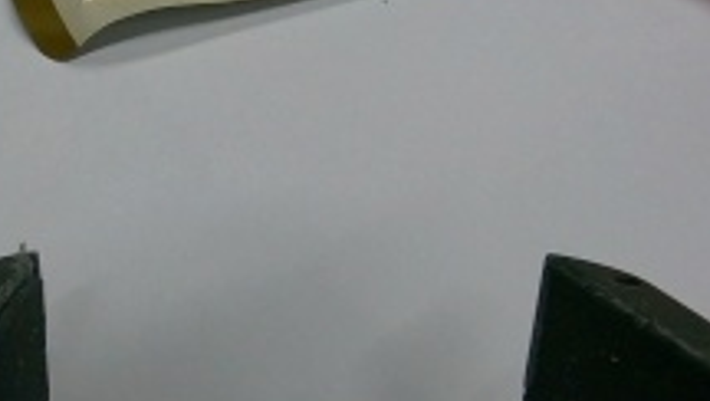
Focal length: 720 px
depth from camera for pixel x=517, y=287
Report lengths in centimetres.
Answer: Approx. 16.1 centimetres.
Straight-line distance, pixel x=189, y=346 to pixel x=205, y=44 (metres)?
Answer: Approx. 0.091 metres.
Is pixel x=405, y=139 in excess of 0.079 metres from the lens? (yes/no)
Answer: Yes.
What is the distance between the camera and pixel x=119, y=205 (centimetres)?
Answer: Approx. 15.2 centimetres.
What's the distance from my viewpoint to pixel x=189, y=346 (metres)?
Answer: Approx. 0.134 metres.
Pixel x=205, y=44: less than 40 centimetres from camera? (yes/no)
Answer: Yes.
